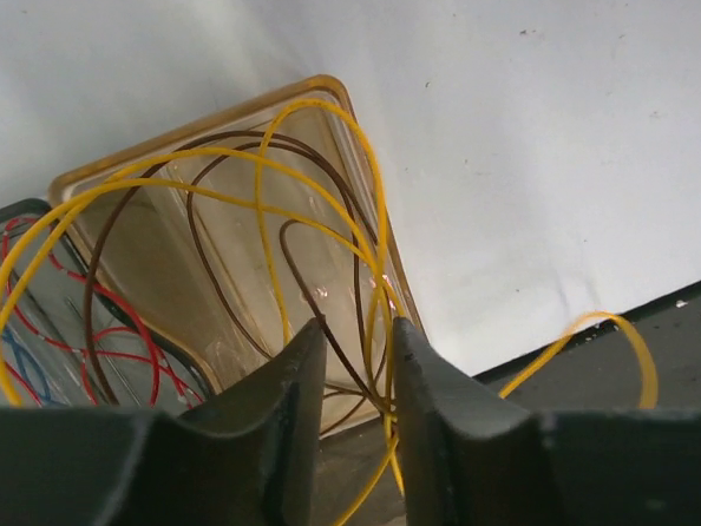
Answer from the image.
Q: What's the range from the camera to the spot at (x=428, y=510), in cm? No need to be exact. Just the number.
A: 7
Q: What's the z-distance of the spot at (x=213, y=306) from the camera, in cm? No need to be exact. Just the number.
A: 20
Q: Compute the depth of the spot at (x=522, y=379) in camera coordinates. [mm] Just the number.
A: 224
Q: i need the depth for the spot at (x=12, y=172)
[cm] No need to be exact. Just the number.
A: 18
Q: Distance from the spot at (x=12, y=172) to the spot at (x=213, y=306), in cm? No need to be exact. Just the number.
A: 9
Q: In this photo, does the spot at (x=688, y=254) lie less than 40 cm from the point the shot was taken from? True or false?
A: True.
